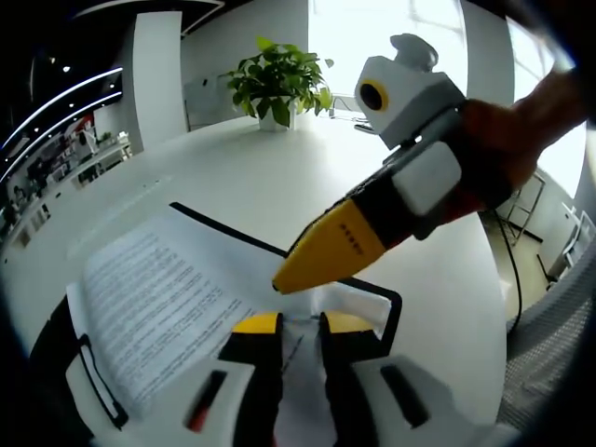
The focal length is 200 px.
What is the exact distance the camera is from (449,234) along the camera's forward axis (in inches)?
7.72

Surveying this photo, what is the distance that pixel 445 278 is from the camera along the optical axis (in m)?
0.145

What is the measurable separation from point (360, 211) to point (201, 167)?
392mm

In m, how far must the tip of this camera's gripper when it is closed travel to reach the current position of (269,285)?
0.038

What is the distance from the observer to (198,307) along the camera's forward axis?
0.121 metres

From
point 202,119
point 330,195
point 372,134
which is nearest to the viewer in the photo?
point 330,195

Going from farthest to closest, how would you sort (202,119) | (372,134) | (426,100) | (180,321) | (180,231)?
(202,119), (372,134), (180,231), (180,321), (426,100)

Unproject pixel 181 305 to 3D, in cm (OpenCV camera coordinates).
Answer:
(-9.1, 6.3, 12.0)

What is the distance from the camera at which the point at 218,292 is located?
0.436 ft

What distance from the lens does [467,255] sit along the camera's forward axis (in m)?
0.165

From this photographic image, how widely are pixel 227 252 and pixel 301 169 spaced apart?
0.714ft

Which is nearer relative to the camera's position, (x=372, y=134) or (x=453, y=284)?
(x=453, y=284)

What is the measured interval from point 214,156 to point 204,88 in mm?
2956

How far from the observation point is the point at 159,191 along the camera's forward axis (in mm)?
296

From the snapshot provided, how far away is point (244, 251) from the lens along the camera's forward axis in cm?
17.0

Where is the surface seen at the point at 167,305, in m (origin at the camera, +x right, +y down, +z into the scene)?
(-0.104, 0.065, 0.117)

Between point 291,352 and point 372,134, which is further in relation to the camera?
point 372,134

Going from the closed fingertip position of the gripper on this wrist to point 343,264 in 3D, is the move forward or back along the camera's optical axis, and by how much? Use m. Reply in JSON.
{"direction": "back", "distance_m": 0.023}

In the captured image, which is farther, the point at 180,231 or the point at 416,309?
the point at 180,231

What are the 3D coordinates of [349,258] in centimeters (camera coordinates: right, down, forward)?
(2.4, 1.7, 9.1)

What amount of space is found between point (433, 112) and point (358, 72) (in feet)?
7.475

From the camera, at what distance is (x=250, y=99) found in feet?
1.734

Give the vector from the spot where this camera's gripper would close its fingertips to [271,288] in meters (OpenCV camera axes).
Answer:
(-0.025, -0.011, 0.021)

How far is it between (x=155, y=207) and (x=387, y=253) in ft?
1.077

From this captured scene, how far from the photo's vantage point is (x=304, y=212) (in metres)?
0.231

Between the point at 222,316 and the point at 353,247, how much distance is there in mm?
99

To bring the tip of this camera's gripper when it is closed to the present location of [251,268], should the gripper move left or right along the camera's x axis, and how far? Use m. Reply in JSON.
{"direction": "left", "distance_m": 0.043}
